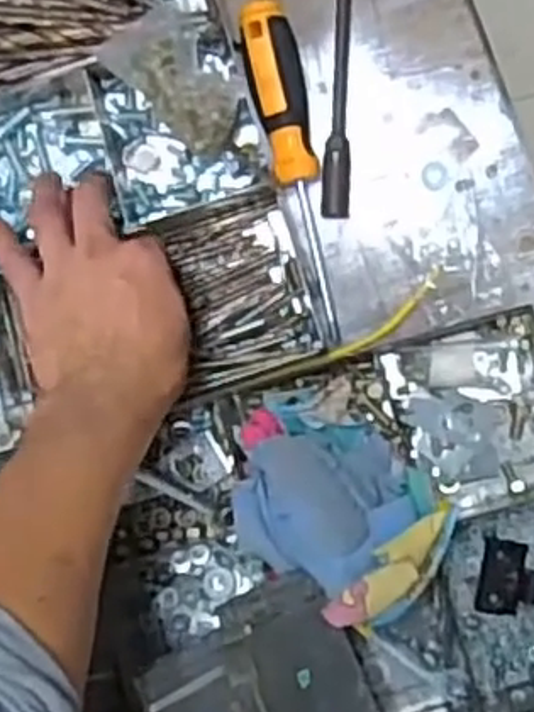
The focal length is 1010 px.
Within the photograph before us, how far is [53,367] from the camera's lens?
1.677ft

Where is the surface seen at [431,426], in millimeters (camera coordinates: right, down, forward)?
(95, 40, 577)

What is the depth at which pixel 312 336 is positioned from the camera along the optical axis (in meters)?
0.594

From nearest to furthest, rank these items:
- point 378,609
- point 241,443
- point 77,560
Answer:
point 77,560, point 378,609, point 241,443

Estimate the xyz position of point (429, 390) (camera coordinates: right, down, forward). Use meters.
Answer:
(0.095, 0.020, 0.581)

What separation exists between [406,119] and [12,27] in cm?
24.1

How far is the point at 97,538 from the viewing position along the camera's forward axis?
42.9 centimetres

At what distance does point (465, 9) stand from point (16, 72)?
27.1cm

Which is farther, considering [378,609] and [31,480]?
[378,609]

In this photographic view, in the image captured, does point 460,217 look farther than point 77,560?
Yes

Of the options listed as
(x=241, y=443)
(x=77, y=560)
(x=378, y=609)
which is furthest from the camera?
(x=241, y=443)

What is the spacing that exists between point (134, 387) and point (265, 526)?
0.116 m

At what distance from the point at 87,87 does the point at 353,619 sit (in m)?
0.337

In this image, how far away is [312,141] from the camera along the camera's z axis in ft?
2.002

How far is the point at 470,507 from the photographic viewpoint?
581 mm

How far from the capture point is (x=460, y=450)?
1.857 feet

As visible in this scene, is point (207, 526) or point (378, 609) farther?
point (207, 526)

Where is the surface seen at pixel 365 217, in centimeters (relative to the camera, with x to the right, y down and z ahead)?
(5.9, -8.3, 60.3)

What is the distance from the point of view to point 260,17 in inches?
22.86

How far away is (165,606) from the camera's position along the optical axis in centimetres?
59.8

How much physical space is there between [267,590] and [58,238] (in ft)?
0.700

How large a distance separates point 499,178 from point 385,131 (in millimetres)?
74

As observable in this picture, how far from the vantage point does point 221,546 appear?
0.590m
